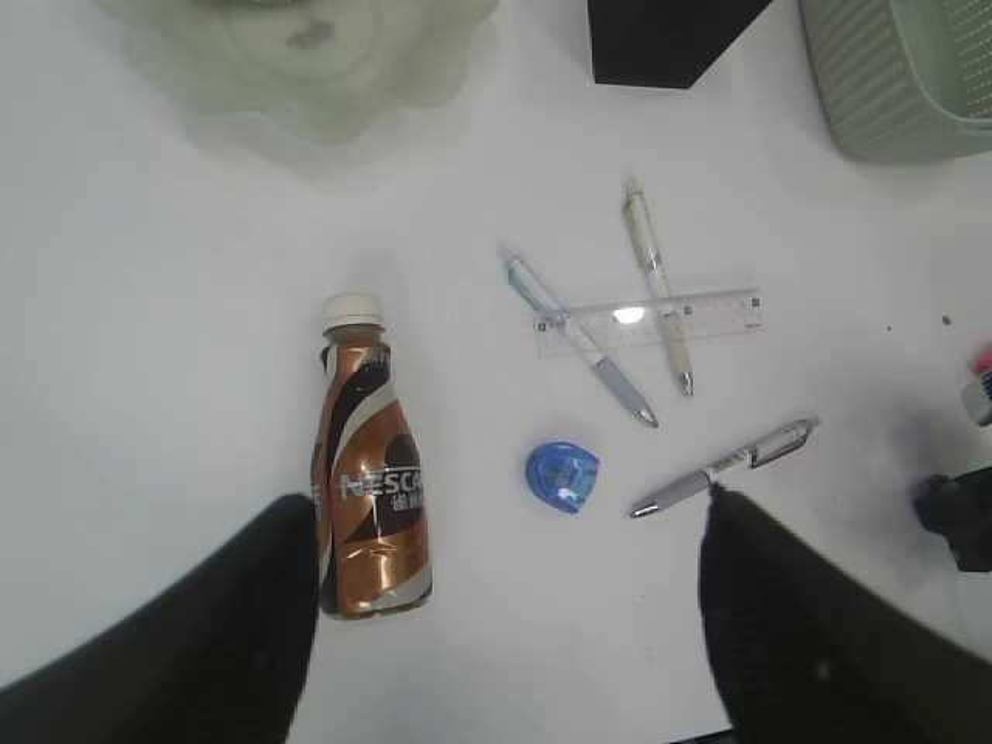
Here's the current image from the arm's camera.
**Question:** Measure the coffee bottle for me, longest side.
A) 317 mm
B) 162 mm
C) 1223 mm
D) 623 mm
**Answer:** B

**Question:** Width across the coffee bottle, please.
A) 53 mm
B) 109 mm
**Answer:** A

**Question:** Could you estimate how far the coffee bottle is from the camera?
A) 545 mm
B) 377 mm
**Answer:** B

